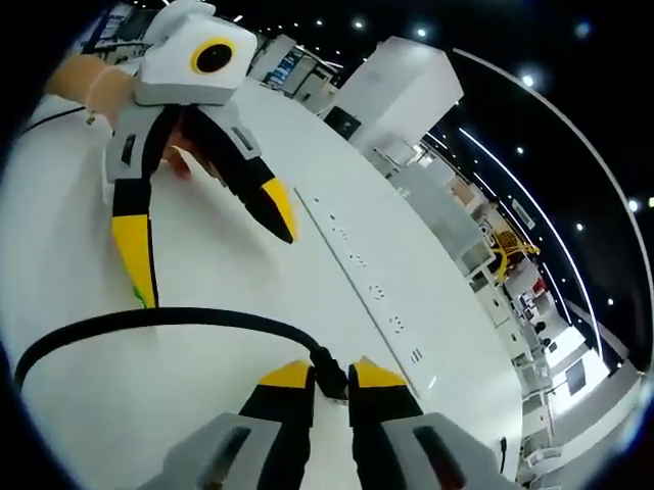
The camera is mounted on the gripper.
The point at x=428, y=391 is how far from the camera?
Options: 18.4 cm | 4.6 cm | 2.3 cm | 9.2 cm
18.4 cm
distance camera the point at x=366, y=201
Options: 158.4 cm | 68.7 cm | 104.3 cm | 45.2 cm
45.2 cm
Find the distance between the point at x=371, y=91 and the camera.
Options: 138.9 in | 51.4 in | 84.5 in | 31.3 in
84.5 in
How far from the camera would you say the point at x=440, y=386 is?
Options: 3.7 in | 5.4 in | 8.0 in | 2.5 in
8.0 in
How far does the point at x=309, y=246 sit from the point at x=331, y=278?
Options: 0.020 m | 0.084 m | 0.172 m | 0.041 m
0.041 m
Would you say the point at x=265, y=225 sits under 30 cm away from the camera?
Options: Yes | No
Yes
